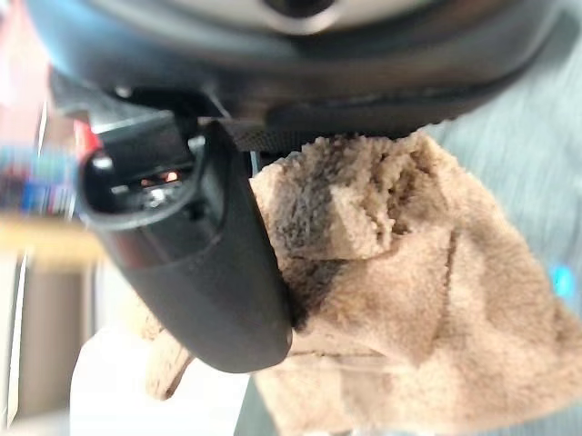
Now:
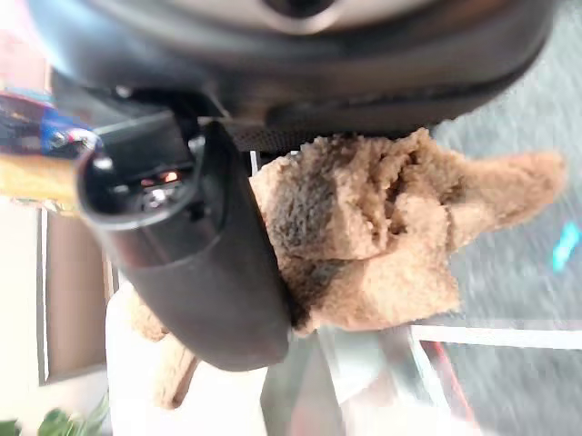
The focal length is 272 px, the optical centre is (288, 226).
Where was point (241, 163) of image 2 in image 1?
on the gripper
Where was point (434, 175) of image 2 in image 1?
moved
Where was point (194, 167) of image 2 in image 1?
on the gripper
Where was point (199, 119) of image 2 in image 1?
on the gripper
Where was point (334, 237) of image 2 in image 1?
moved
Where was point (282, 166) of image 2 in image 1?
moved
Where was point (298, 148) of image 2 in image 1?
on the gripper
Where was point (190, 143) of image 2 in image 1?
on the gripper
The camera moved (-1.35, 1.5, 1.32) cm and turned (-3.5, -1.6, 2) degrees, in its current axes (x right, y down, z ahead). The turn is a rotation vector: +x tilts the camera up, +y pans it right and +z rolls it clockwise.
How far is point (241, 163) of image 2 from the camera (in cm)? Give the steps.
Same point in image 1: it moves with the camera, so can't triangulate
Depth by eye ≈ 6.5 cm
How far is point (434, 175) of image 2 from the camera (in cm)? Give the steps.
Same point in image 1: it moved, so can't triangulate
Depth by eye ≈ 8.3 cm
